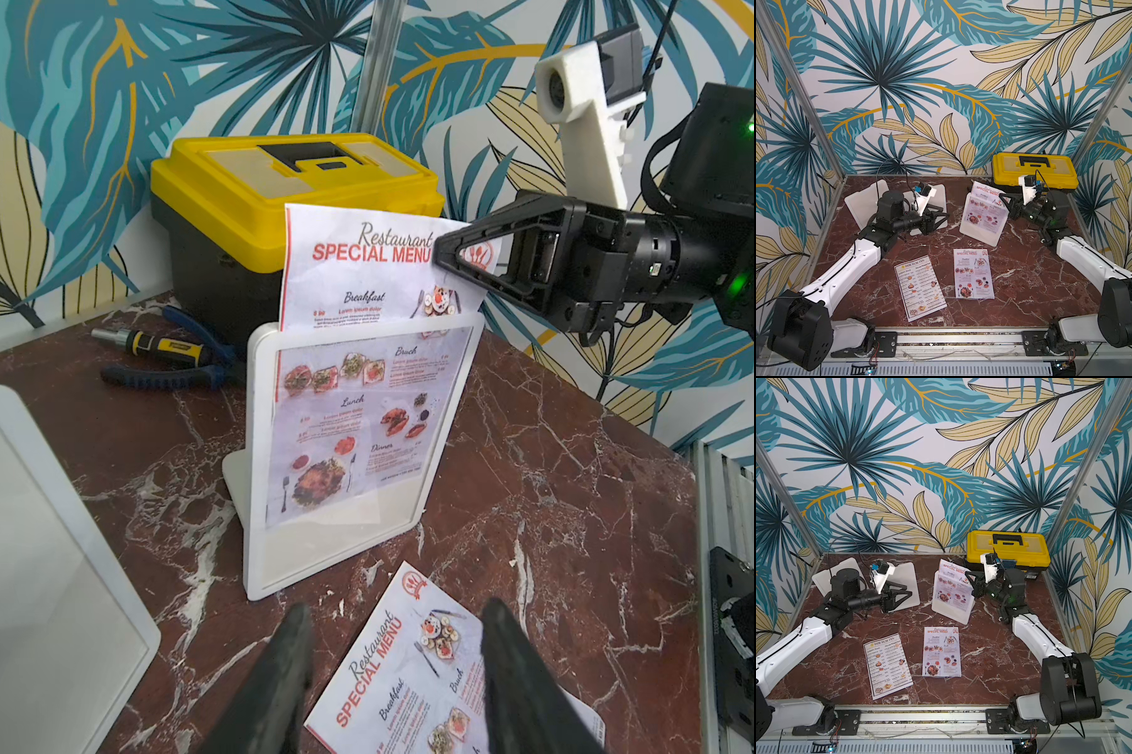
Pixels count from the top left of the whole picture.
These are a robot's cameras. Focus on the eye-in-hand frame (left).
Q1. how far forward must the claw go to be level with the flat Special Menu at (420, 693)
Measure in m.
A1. 0.12 metres

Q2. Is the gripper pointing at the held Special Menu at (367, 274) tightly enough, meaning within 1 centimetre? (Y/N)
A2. N

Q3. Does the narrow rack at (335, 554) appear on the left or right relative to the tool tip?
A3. left

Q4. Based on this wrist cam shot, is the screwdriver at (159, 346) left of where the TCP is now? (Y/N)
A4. Y

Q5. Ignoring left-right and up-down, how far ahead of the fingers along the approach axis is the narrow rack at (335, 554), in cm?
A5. 20 centimetres

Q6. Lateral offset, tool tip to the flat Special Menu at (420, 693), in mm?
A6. 19 millimetres to the right

